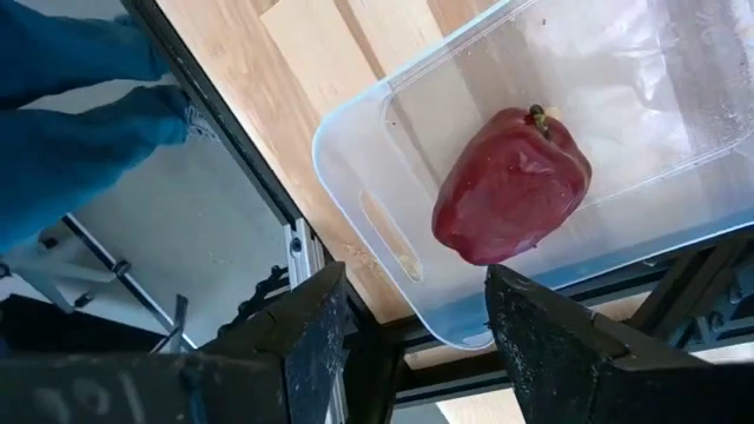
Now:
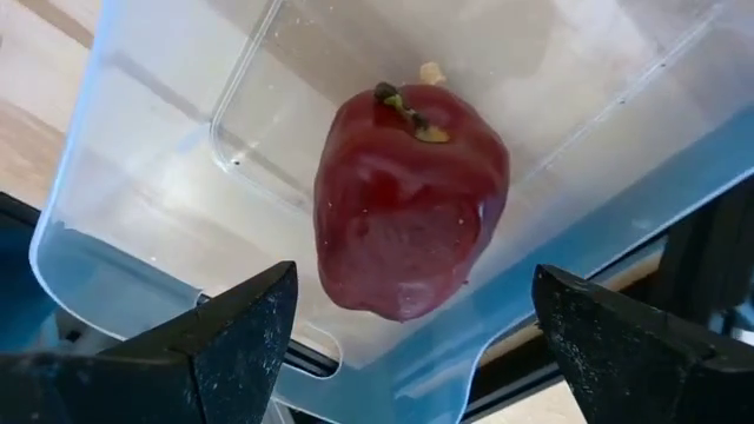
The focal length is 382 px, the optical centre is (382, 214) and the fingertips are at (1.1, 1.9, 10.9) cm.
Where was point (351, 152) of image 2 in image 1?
[512, 134]
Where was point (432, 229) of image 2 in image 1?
[542, 193]
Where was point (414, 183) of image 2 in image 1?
[545, 162]
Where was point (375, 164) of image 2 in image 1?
[527, 144]
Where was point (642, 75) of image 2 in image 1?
[681, 166]
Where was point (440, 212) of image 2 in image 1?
[553, 184]
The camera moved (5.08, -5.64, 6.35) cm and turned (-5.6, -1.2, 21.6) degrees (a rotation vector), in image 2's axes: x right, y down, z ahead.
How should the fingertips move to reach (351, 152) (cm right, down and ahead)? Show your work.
Match in image 1: (512, 134)
Lens distortion: small
Without the rotation = (512, 134) rotated by (5.6, 1.2, -21.6) degrees = (478, 48)
Parallax in x = 478 − 351 = 127 px
Pixels from centre = 478 − 382 = 96 px
Depth = (focal length × move right − pixels from centre × move ahead) ÷ parallax = (382 × 5.08 − 96 × 6.35) ÷ 127 = (1940.56 − 609.6) ÷ 127 = 1330.96 ÷ 127 = 10.5 cm
Right of the camera = (x − centre x) × depth ÷ focal length = (351 − 382) × 10.5 ÷ 382 = -0.9 cm
Down from the camera = (y − centre y) × depth ÷ focal length = (152 − 214) × 10.5 ÷ 382 = -1.7 cm
From the fingertips = (right, down, depth) − fingertips = (-0.9, -1.7, 10.5) − (1.1, 1.9, 10.9) = (-2.0, -3.6, -0.4) cm
Would the fingertips close on that exact spot? no
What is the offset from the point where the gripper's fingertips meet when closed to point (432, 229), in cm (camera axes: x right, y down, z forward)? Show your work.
Match in image 1: (542, 193)
Lens distortion: small
Without the rotation = (542, 193) rotated by (5.6, 1.2, -21.6) degrees = (528, 95)
Parallax in y = 95 − 229 = -134 px
Pixels from centre = 95 − 214 = -119 px
Depth = (focal length × move down − pixels from centre × move ahead) ÷ parallax = (382 × (-5.64) − (-119) × 6.35) ÷ (-134) = (-2154.48 − (-755.65)) ÷ (-134) = -1398.83 ÷ (-134) = 10.4 cm
Right of the camera = (x − centre x) × depth ÷ focal length = (432 − 382) × 10.4 ÷ 382 = 1.4 cm
Down from the camera = (y − centre y) × depth ÷ focal length = (229 − 214) × 10.4 ÷ 382 = 0.4 cm
From the fingertips = (right, down, depth) − fingertips = (1.4, 0.4, 10.4) − (1.1, 1.9, 10.9) = (0.3, -1.5, -0.5) cm
Would the fingertips close on that exact spot? maybe
